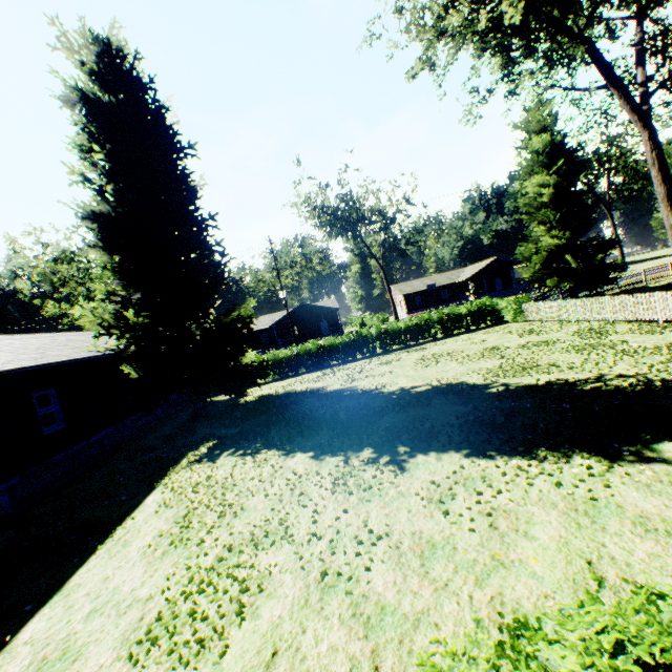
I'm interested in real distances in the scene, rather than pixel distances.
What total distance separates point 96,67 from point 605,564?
25.2 meters

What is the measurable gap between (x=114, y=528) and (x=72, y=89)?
20.9 meters

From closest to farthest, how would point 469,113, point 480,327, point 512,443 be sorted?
1. point 512,443
2. point 469,113
3. point 480,327

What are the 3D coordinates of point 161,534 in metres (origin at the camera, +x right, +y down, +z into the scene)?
(-3.78, 4.30, 7.26)

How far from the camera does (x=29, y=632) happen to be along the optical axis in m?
5.34

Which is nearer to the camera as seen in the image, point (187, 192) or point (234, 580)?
point (234, 580)

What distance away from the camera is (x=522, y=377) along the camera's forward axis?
1199cm

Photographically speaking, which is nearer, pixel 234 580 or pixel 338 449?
pixel 234 580

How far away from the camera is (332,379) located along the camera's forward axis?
2039 centimetres

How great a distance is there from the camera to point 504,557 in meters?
4.57

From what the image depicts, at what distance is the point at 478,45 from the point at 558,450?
59.3 ft

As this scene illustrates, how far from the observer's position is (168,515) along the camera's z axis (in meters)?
8.16

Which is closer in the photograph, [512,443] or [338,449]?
[512,443]

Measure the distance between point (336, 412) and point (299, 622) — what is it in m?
9.04

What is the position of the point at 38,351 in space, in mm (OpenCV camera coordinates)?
(-12154, 622, 13719)

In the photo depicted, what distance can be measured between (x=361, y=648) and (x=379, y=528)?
203cm

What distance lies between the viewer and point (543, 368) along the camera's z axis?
12336 mm

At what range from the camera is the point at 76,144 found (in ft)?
54.5

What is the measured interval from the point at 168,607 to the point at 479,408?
27.8 ft

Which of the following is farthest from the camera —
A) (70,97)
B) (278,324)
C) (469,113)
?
(278,324)

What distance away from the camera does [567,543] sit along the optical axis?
4543 mm

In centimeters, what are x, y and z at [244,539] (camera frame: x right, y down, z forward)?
(-175, 386, 639)

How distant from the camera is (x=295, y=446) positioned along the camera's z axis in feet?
34.9
